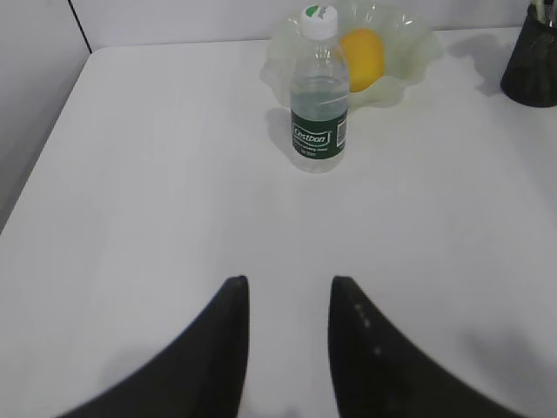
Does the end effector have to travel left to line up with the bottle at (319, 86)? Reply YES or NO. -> NO
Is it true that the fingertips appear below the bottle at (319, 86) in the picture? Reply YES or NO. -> YES.
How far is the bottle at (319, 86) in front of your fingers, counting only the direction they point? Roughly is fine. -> 0.30 m or so.
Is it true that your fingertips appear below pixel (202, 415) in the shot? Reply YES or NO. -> NO.
